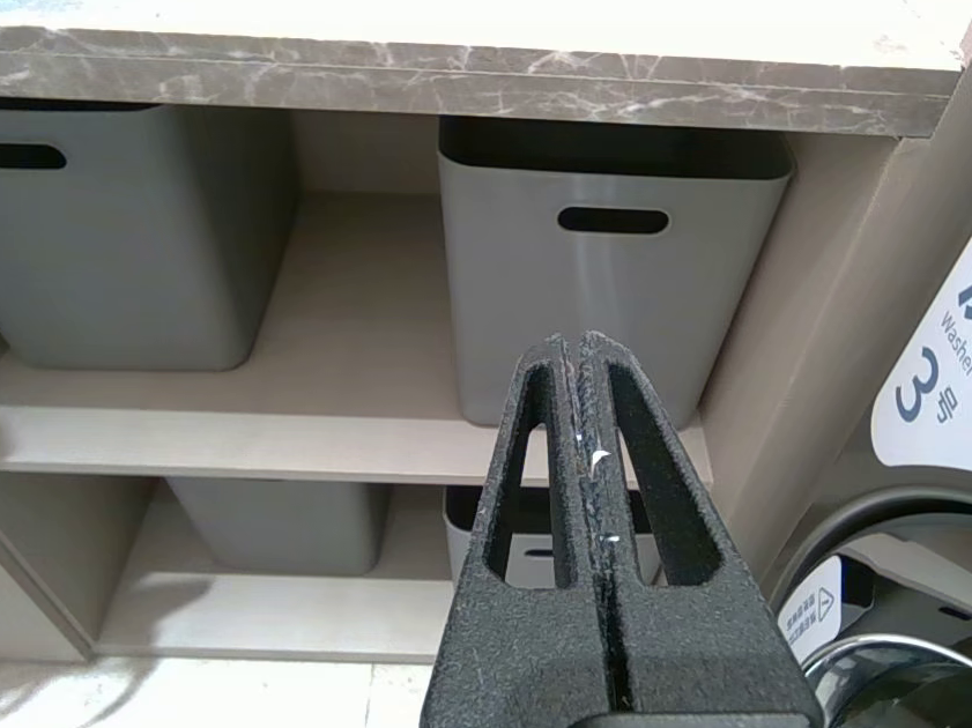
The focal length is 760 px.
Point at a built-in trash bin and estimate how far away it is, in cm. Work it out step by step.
Location: (605, 215)
Edge pixels: (449, 270), (749, 272)
Size in the image = √((749 - 449)² + (272 - 270)²) = 300 px
True size ≈ 23.1 cm
Depth = focal length × true size / size in the image = 760 × 23.1 / 300 = 58.5 cm
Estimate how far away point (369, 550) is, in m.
1.031
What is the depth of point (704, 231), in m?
0.545
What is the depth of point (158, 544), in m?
1.092
